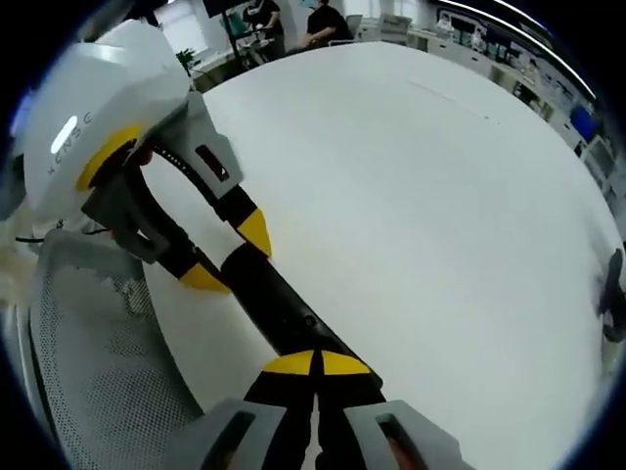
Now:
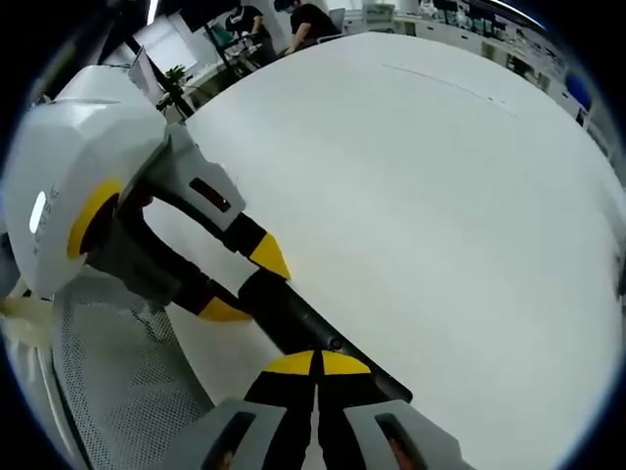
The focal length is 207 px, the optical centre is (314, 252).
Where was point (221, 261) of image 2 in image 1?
[207, 232]
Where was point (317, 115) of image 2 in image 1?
[320, 109]
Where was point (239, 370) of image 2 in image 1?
[212, 342]
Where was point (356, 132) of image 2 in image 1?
[355, 129]
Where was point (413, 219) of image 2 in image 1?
[399, 211]
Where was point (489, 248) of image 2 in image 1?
[471, 247]
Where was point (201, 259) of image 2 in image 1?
[189, 228]
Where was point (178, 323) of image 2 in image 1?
[156, 291]
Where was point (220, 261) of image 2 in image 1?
[206, 232]
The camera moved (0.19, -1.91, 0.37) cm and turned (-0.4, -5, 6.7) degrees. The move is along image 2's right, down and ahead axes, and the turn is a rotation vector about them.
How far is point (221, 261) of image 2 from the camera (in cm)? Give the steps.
Same point in image 1: (207, 232)
Lens distortion: too large to triangulate
Estimated depth: about 19.6 cm
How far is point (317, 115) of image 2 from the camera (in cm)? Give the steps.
Same point in image 1: (320, 109)
Lens distortion: too large to triangulate
Estimated depth: about 25.3 cm
